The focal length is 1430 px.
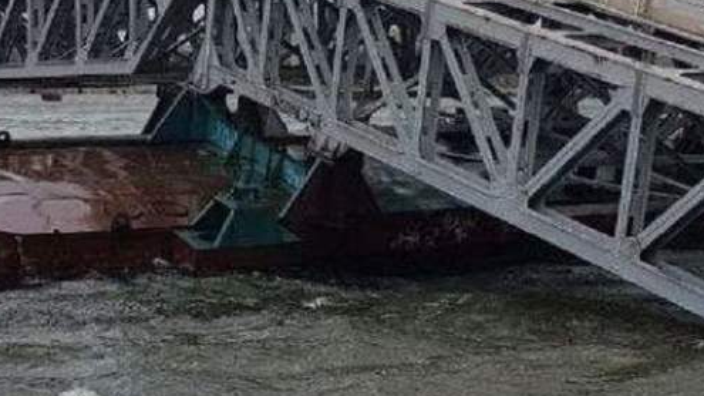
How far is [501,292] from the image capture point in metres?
20.5

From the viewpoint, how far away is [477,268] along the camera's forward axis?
23.2m

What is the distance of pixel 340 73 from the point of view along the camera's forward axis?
65.8 feet

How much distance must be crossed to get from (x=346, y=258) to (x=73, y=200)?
4.37m

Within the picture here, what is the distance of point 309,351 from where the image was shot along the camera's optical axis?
16223 mm

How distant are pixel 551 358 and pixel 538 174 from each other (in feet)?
7.63

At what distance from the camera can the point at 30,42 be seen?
92.9 feet

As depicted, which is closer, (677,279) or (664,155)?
(677,279)

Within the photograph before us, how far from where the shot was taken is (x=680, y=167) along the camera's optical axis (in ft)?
73.7

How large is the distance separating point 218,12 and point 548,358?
9806 mm

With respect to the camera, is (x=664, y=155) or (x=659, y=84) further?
(x=664, y=155)

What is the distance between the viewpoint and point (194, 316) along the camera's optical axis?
18340 millimetres

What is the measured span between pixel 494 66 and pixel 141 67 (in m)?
6.24

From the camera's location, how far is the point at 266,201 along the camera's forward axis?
868 inches

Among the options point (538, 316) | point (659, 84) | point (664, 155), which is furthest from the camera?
point (664, 155)

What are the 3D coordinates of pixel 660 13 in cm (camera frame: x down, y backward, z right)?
(-223, -1722, 374)

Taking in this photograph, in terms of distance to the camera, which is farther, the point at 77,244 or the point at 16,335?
the point at 77,244

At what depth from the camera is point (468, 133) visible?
24.9 meters

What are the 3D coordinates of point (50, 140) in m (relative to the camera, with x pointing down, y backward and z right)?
(-1.08, -26.93, -5.64)

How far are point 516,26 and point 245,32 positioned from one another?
6.53 m

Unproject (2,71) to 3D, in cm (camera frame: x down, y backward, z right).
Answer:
(-258, -2935, -715)

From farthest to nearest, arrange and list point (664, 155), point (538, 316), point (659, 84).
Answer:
point (664, 155)
point (538, 316)
point (659, 84)

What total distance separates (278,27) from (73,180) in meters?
4.54
